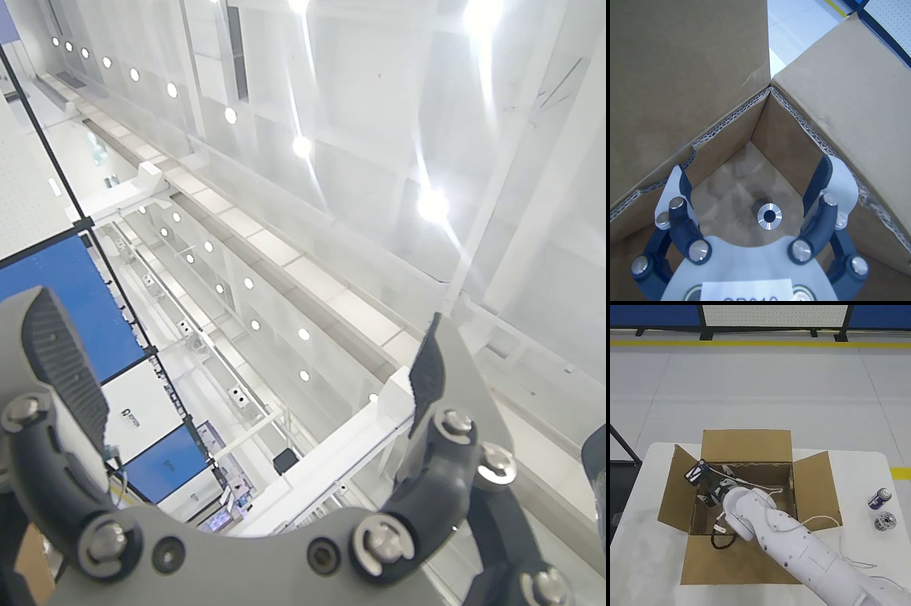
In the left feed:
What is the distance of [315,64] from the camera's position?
17.014 feet

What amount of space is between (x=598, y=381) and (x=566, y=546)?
2799mm

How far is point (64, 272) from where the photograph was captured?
236.7 cm

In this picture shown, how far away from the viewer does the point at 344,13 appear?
177.28 inches

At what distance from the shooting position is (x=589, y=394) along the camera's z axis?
5.020 metres

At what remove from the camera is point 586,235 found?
4.066 metres

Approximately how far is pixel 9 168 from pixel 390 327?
5.787 m

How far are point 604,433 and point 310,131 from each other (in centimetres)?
610.8

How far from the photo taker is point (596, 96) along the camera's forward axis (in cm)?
327.5

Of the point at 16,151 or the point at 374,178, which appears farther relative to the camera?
the point at 374,178

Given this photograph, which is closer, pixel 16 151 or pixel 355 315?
pixel 16 151

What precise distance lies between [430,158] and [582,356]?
3.059m

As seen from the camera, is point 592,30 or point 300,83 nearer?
point 592,30

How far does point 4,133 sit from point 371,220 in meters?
5.192

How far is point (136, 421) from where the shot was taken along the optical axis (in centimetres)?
371.2

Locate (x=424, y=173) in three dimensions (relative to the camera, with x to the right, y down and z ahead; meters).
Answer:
(1.583, -1.691, 5.052)

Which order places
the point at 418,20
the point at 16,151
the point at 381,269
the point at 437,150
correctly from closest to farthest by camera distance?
the point at 16,151 < the point at 418,20 < the point at 437,150 < the point at 381,269

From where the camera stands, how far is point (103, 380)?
3.133m

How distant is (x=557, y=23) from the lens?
331.4 centimetres

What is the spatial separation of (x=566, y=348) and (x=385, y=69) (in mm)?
4126

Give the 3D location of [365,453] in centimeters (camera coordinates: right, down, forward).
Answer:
(102.5, 250.8, 632.6)

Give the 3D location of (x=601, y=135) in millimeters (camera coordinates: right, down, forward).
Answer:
(2710, -1523, 3509)

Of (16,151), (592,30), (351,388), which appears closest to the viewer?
(16,151)
